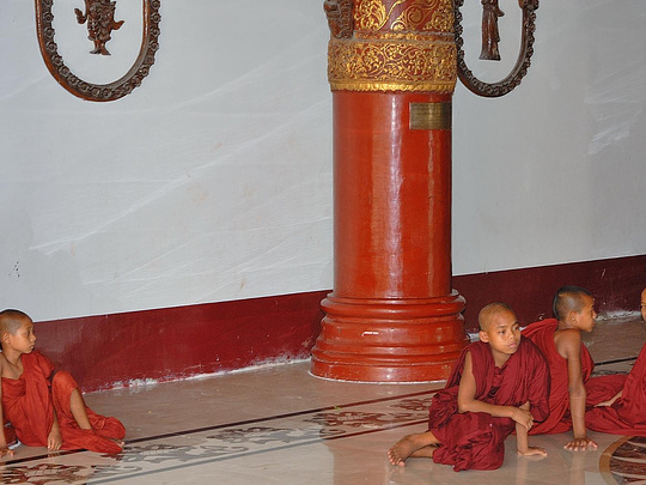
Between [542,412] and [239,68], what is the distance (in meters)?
3.81

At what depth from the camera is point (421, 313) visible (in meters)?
13.5

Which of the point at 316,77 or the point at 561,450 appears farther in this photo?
the point at 316,77

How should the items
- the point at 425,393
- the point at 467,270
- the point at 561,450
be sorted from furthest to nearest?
the point at 467,270 → the point at 425,393 → the point at 561,450

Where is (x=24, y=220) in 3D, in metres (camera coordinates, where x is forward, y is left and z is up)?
(12.15, 1.49, 0.11)

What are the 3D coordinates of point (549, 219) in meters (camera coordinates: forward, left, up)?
(16.86, -1.57, 0.16)

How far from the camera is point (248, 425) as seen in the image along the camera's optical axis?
37.6ft

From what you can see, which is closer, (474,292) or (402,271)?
(402,271)

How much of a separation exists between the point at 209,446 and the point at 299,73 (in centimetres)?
393

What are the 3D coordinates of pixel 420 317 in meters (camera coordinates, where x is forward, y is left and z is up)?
(13.49, -0.54, -0.42)

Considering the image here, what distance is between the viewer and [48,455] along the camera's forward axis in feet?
34.3

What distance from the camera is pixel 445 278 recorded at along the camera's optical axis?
13.8 metres

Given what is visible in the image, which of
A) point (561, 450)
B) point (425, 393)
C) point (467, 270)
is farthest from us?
point (467, 270)

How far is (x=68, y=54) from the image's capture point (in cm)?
1230

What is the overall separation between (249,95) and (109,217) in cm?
136

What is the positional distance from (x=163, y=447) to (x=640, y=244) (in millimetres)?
8094

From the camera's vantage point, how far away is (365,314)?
13.5 meters

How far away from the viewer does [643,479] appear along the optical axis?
31.6 ft

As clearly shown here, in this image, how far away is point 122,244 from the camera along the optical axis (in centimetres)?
1294

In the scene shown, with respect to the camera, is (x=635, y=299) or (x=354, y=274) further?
(x=635, y=299)

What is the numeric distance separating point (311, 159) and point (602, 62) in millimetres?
3649

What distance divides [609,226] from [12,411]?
7810 millimetres

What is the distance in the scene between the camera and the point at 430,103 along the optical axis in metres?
13.4
